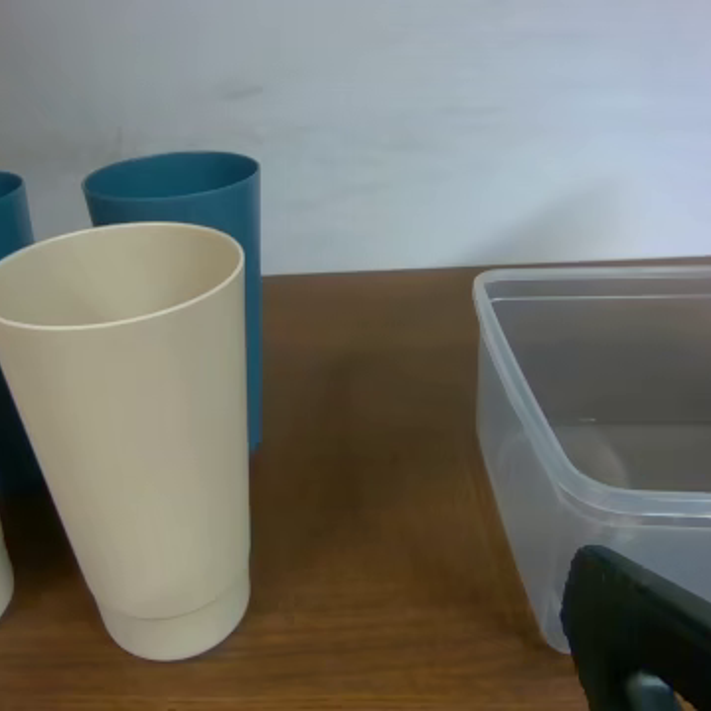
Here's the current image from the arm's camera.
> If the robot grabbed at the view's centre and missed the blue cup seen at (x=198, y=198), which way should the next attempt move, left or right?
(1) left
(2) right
(1) left
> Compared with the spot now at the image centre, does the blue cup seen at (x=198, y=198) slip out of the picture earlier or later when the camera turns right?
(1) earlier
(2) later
(1) earlier
